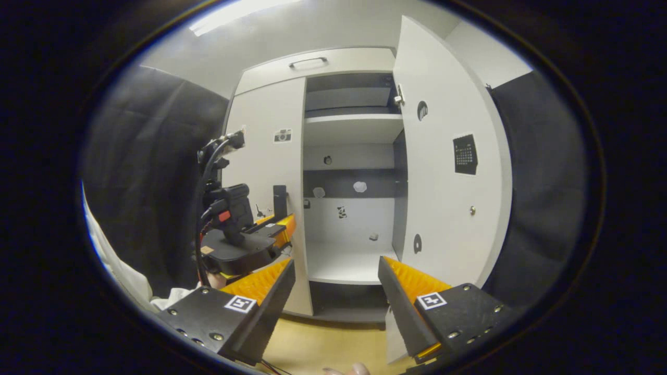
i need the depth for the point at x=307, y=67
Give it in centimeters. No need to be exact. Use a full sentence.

The camera is separated from the point at x=307, y=67 by 32 cm.

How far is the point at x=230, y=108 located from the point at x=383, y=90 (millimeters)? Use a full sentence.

Measured point to point, the point at x=230, y=108 and the point at x=383, y=90 are 470 mm apart.

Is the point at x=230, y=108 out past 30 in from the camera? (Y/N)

N

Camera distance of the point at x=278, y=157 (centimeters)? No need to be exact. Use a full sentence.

The distance from the camera to the point at x=278, y=157 is 32 cm.

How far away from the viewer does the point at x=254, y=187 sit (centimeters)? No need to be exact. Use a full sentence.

Seen from the camera, the point at x=254, y=187 lies at a depth of 33 cm.

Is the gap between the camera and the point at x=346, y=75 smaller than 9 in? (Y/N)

N

